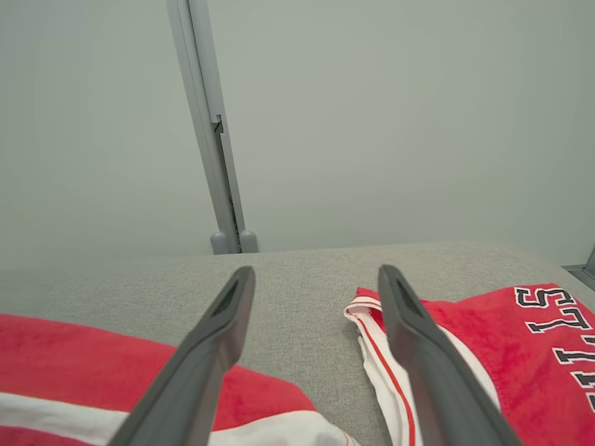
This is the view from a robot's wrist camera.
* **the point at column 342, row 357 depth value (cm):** 23.9
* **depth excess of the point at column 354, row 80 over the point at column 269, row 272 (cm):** 24.8
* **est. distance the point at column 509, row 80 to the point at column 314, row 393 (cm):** 70.2
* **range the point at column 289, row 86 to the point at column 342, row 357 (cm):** 53.7
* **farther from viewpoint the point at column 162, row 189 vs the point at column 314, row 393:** point at column 162, row 189
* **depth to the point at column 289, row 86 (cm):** 61.9
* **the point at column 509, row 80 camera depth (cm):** 60.5
